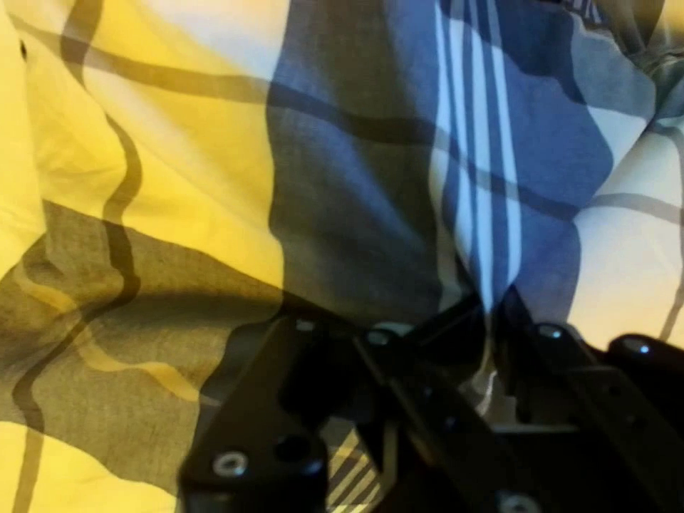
Ranking the spot at pixel (625, 32) and the spot at pixel (251, 444) by depth, the farther comes out as the spot at pixel (625, 32).
Given the spot at pixel (492, 490) and the spot at pixel (3, 135), the farther one from the lens is the spot at pixel (3, 135).
The spot at pixel (408, 377) appears at a camera distance of 10 cm.
